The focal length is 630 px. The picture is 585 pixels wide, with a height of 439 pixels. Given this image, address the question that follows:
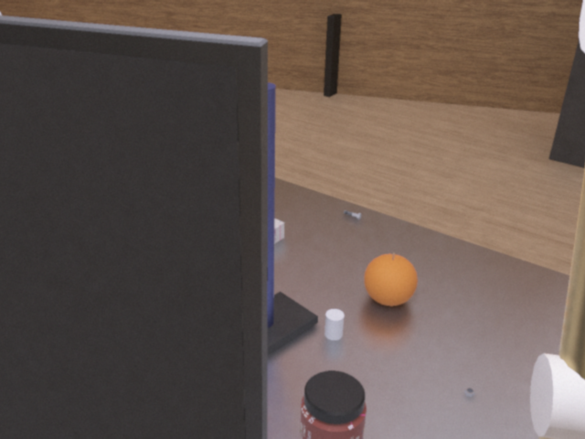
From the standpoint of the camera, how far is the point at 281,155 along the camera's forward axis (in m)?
2.947

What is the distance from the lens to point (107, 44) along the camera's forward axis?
9.06 inches

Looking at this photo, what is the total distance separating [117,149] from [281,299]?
0.623m

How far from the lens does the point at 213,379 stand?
0.991ft

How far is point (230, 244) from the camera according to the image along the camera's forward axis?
25.9cm

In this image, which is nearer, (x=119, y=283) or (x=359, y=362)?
(x=119, y=283)

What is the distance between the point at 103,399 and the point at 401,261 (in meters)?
0.577

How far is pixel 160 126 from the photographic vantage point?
24.1 cm

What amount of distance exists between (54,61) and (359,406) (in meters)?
0.443

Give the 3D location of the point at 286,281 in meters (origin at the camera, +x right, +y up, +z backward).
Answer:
(-0.009, -0.090, -0.918)

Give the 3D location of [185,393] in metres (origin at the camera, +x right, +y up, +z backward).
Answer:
(-0.054, -0.087, -0.313)

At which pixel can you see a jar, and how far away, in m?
(333,407), 0.579 m

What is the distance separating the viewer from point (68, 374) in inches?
13.11

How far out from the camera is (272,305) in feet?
2.602

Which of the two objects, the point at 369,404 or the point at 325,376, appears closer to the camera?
the point at 325,376

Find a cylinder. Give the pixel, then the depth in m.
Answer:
(334, 324), 0.797 m

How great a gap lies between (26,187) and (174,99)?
91 millimetres

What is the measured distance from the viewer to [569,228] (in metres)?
2.435

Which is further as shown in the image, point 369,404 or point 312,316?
point 312,316
